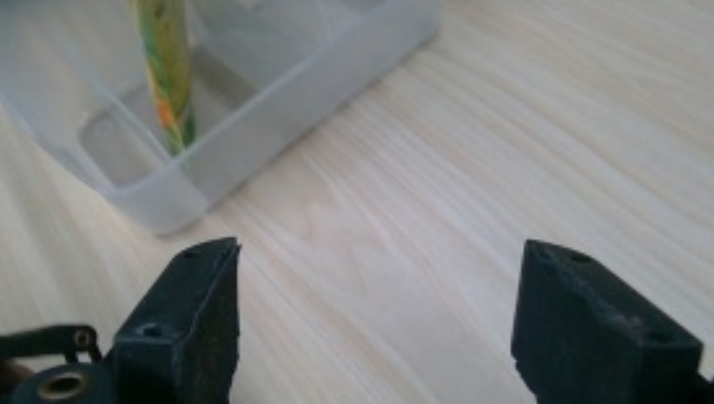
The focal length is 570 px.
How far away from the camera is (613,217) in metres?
0.26

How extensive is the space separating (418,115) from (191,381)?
0.26 metres

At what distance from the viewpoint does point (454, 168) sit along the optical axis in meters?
0.29

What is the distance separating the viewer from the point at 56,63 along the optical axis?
32.8cm

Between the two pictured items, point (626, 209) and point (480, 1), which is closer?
point (626, 209)

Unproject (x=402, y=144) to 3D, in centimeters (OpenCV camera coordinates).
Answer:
(2.4, -3.0, 30.5)

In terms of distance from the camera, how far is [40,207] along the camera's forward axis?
0.32 m

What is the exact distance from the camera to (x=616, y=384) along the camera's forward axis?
7.4 centimetres

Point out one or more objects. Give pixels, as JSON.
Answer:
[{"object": "clear plastic tub", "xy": [201, 69]}]

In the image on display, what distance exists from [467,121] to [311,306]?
0.427 feet

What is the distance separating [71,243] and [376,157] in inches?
6.81

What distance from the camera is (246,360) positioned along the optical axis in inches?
9.66

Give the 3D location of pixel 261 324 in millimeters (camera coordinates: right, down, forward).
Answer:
(-44, 56, 255)

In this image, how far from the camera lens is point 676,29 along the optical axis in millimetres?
322

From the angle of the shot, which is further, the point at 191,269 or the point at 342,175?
the point at 342,175

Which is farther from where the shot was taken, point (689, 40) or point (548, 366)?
point (689, 40)

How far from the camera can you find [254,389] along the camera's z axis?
237mm
